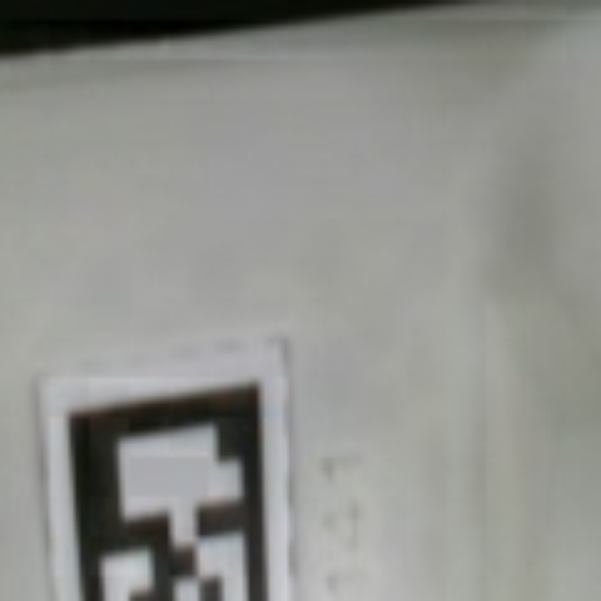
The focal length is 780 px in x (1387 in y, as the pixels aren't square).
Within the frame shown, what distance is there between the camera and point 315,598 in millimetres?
87

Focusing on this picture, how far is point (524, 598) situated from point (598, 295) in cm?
2.1

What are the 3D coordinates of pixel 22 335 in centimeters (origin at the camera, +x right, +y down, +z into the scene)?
(-2.8, 0.2, 7.9)

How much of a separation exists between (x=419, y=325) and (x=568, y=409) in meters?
0.018

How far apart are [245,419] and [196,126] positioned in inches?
0.72

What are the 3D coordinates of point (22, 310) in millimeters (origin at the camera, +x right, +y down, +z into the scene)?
(-28, 1, 78)

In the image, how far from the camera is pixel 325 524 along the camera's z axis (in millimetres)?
86

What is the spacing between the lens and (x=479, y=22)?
79 millimetres

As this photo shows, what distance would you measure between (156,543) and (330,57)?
0.034 m

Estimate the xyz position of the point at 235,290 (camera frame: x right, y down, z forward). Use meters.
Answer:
(-0.007, -0.001, 0.080)

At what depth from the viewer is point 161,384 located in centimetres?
8.1

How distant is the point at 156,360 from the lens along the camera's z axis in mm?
80

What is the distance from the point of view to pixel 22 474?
81 mm

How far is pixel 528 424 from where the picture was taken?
0.073 meters

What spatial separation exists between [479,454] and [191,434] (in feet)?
0.102

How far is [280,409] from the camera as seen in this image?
0.083m

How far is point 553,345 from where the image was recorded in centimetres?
7.7
